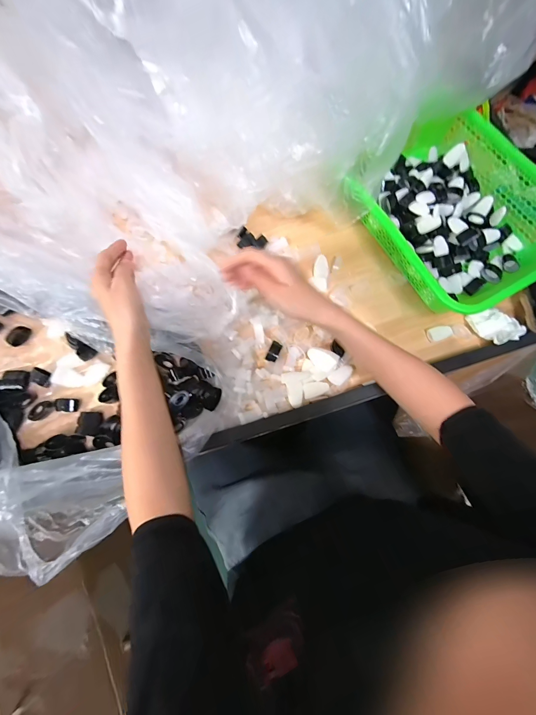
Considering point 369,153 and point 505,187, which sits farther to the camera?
point 505,187

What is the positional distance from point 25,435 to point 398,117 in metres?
0.663

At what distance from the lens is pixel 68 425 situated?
426mm

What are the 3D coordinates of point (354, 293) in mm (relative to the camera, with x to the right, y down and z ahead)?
(148, -109, 505)

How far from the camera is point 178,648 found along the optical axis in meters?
0.229

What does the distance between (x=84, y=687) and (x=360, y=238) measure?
900 mm

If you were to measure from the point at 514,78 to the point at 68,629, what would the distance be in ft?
3.753

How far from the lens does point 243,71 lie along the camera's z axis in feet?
1.184

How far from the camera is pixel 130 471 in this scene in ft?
1.112

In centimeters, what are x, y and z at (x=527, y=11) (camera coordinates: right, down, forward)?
(34.2, -45.5, 38.8)

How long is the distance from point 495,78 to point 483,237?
0.215 m

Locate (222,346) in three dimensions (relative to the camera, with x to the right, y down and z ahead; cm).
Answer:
(-7.3, -1.8, 46.6)

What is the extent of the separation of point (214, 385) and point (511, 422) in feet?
1.947

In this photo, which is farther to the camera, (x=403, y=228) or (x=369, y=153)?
(x=403, y=228)

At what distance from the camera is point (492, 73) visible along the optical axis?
1.379ft

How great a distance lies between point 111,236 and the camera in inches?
18.89

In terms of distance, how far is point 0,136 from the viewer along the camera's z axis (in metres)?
0.357

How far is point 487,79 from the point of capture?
1.396 feet

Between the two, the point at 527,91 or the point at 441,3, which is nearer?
the point at 441,3

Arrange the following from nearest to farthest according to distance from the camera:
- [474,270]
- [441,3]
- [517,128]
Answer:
[441,3]
[474,270]
[517,128]

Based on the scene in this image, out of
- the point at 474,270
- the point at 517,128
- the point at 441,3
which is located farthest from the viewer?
the point at 517,128

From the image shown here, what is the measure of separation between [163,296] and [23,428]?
0.278 meters

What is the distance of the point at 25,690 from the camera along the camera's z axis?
0.429 metres
